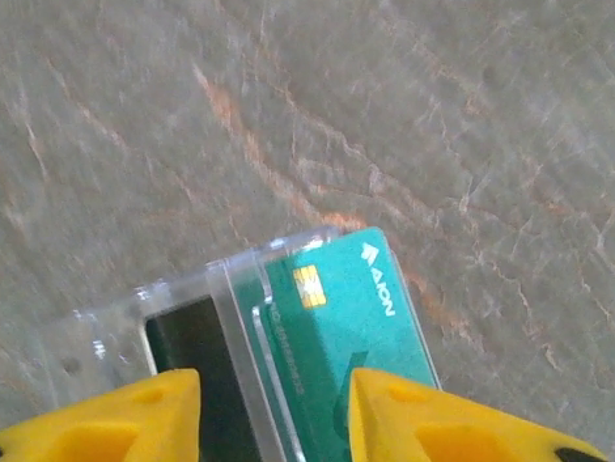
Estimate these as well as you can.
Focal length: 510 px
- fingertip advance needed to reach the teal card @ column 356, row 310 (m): 0.037
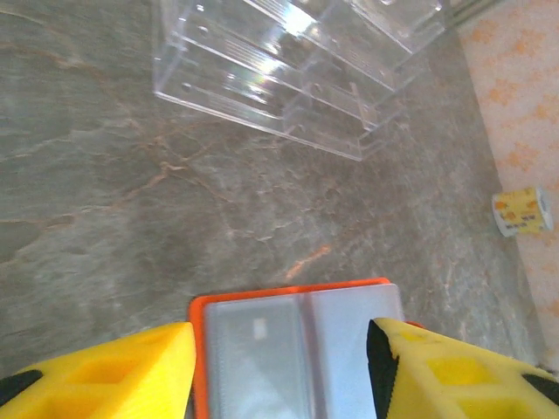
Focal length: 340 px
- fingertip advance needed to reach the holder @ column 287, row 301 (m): 0.095
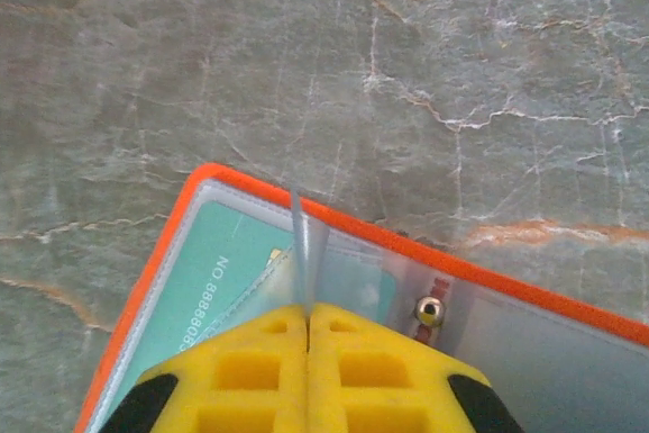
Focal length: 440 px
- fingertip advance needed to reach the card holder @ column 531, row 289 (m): 0.013
